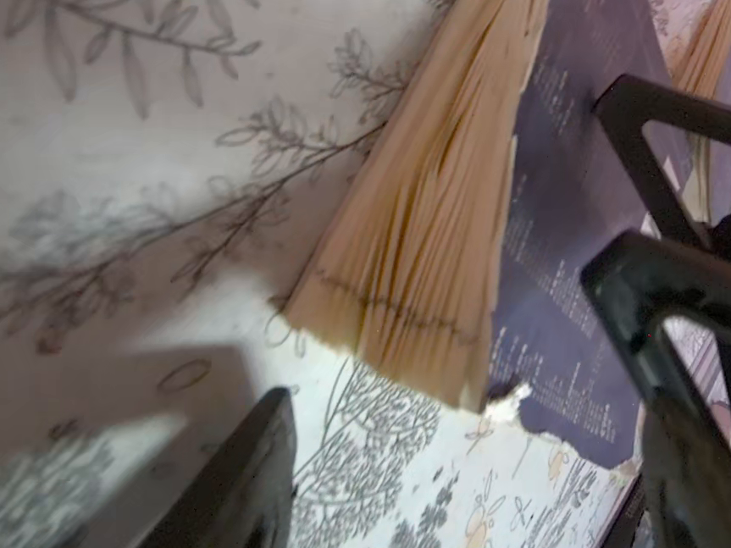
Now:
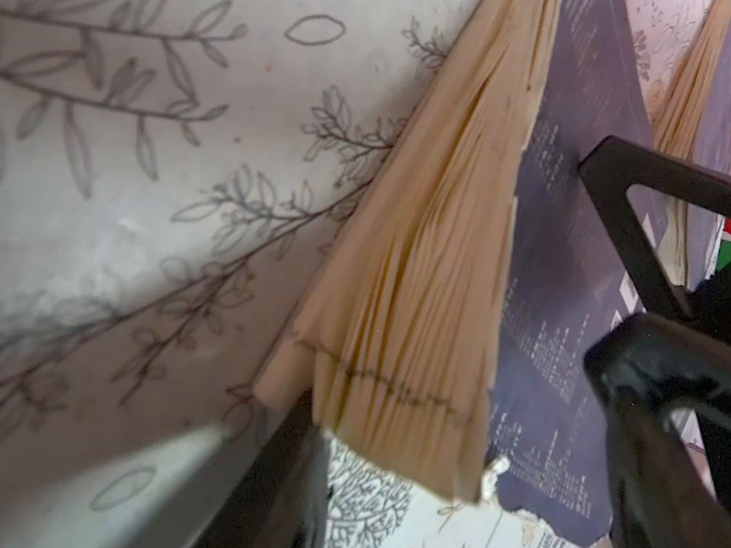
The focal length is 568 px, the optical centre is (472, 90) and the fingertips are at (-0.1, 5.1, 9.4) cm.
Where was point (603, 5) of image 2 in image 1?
out of view
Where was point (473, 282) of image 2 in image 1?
[475, 214]
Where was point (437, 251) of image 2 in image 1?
[442, 187]
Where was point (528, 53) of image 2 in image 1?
out of view
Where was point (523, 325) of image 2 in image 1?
[540, 263]
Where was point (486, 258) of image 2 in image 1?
[487, 193]
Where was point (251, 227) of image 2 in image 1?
[285, 154]
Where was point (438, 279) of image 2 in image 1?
[442, 212]
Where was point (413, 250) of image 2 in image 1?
[420, 185]
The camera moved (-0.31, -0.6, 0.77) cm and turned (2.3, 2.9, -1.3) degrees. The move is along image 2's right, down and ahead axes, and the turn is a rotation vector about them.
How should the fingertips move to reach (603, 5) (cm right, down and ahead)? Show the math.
Same point in image 1: out of view, so can't triangulate
Estimated depth ≈ 15.6 cm
Right of the camera = (x − centre x) × depth / focal length = (603 − 472) × 15.6 / 568 = 3.6 cm
Down from the camera = (y − centre y) × depth / focal length = (5 − 90) × 15.6 / 568 = -2.3 cm
From the fingertips = (right, down, depth) − fingertips = (3.6, -2.3, 15.6) − (-0.1, 5.1, 9.4) = (3.7, -7.4, 6.2) cm
Between the fingers? no
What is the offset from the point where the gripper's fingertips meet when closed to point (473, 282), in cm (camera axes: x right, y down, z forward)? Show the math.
Same point in image 1: (475, 214)
Lens distortion: small, but non-square pixels can throw off triangulation
Estimated depth ≈ 9.2 cm
Right of the camera ≈ 0.0 cm
Down from the camera ≈ 2.9 cm
From the fingertips = (right, down, depth) − fingertips = (0.0, 2.9, 9.2) − (-0.1, 5.1, 9.4) = (0.1, -2.2, -0.2) cm
Between the fingers? no
